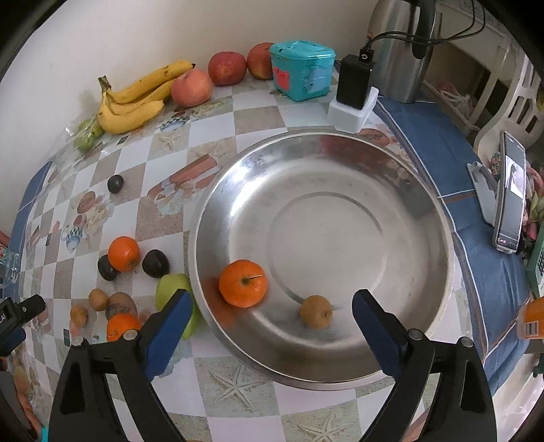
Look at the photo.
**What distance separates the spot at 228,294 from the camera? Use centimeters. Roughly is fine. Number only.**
15

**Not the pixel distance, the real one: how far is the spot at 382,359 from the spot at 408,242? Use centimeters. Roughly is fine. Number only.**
14

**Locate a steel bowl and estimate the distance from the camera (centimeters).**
424,217, 16 cm

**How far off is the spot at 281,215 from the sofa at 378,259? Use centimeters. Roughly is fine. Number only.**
Sofa not found.

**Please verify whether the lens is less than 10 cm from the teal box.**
No.

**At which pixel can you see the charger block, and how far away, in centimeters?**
353,99, 21 cm

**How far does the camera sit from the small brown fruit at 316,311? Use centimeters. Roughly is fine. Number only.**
14

